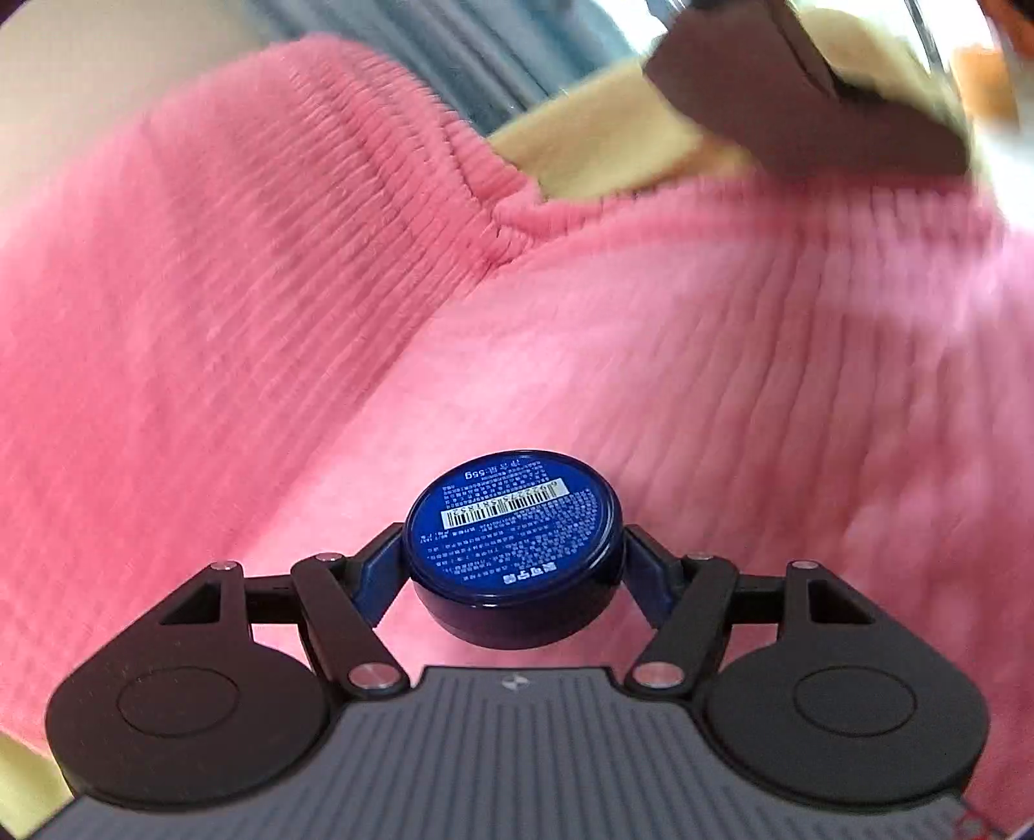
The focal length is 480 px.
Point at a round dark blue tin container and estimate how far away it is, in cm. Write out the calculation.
Pixel: (514, 546)
Opposite edges: (404, 561), (624, 540)
Size in pixels = √((624 - 404)² + (561 - 540)²) = 221 px
True size ≈ 5.7 cm
Depth = focal length · true size / size in pixels = 480 · 5.7 / 221 = 12.4 cm
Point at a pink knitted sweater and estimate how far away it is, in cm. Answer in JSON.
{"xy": [324, 324], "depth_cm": 42.9}
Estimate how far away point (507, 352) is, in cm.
35.4
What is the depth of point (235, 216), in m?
0.367
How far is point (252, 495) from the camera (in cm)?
36.3
